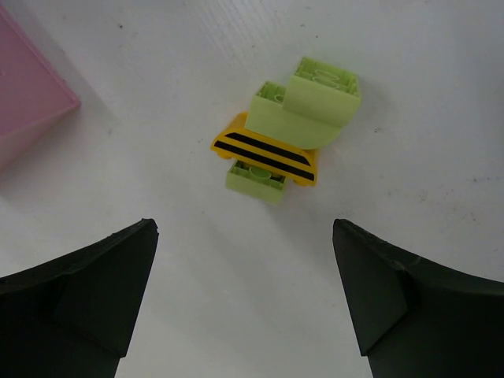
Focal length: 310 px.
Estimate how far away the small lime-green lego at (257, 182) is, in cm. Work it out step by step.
Actual span ~ 3.2 cm
Endpoints: (227, 172), (283, 191)
Apparent span = sqrt((283 - 227)**2 + (191 - 172)**2) = 59 px
Distance = focal length * actual span / apparent span = 310 * 3.2 / 59 = 16.8 cm
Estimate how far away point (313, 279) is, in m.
0.25
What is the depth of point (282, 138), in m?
0.16
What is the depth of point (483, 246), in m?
0.20
